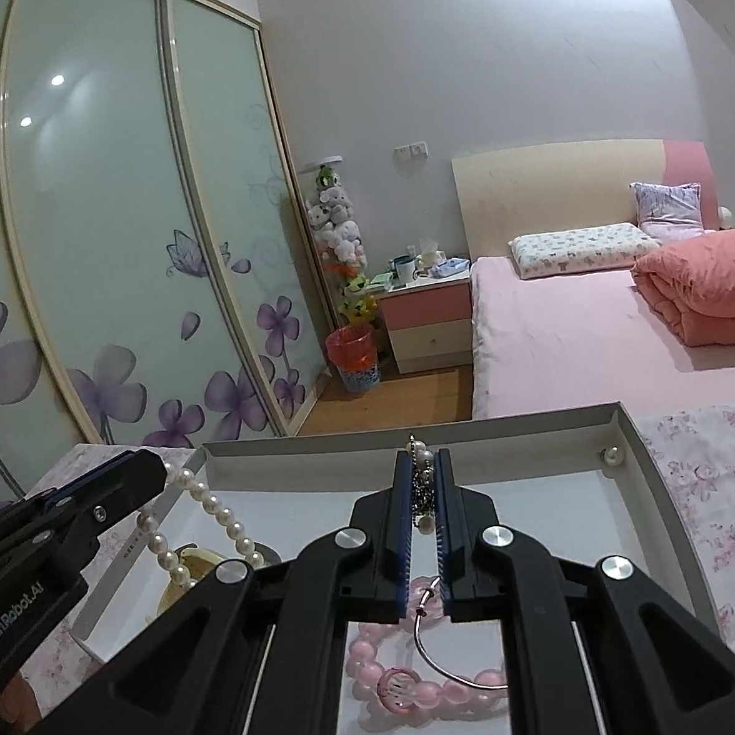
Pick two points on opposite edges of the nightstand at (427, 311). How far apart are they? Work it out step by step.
Actual size ≈ 46.0 cm
Endpoints: (422, 277), (436, 368)
Size in pixels = √((436 - 422)² + (368 - 277)²) = 92 px
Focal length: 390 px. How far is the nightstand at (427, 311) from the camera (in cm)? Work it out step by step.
Distance from the camera = focal length · actual size / size in pixels = 390 · 46.0 / 92 = 195.0 cm
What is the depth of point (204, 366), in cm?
123.4
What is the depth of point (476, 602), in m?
0.065
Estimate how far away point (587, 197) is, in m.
1.708
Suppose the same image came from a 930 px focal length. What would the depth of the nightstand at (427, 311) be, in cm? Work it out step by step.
Distance from the camera = focal length · actual size / size in pixels = 930 · 46.0 / 92 = 465.0 cm
